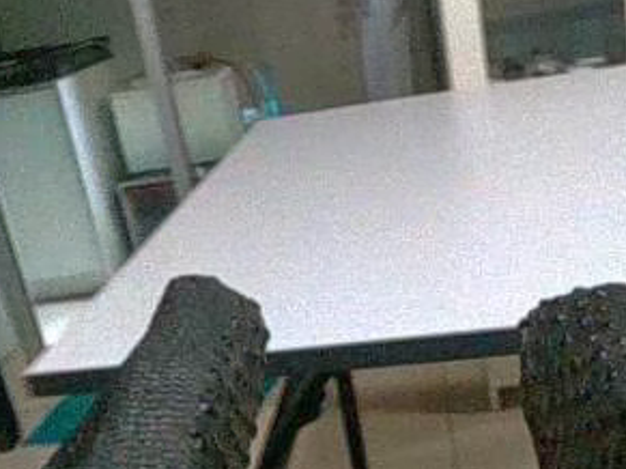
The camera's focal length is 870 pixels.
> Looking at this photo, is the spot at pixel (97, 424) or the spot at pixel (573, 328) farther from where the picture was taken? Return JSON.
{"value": "spot at pixel (573, 328)"}
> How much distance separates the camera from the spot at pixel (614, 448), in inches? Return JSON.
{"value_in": 3.0}
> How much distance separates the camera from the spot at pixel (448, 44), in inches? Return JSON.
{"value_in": 51.4}
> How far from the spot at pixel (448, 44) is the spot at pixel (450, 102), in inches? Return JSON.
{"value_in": 15.2}
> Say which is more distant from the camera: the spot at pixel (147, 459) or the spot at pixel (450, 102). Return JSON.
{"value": "spot at pixel (450, 102)"}
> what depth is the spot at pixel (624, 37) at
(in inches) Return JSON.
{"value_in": 50.9}
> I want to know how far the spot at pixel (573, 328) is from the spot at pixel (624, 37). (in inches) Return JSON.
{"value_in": 51.7}
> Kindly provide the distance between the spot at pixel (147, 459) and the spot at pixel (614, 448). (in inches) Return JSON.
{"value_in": 1.6}
